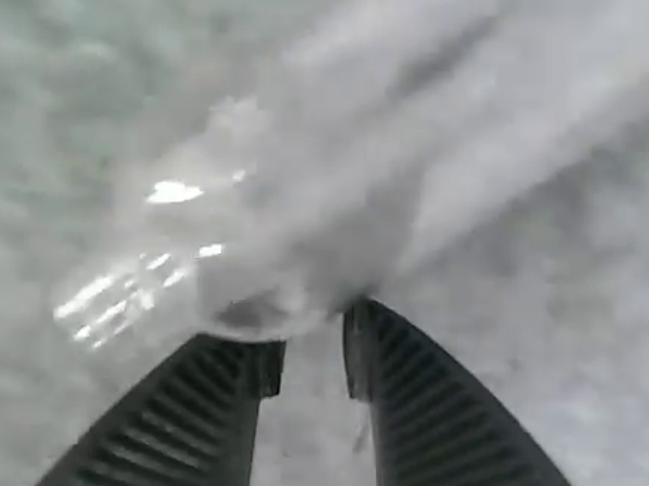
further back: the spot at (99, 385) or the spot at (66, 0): the spot at (99, 385)
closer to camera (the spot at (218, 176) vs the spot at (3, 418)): the spot at (218, 176)
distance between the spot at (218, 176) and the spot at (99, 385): 0.050 meters
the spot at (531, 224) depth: 0.123 meters
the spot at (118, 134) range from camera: 0.117 meters
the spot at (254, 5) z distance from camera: 0.108 meters
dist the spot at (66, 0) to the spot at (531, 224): 0.088 meters
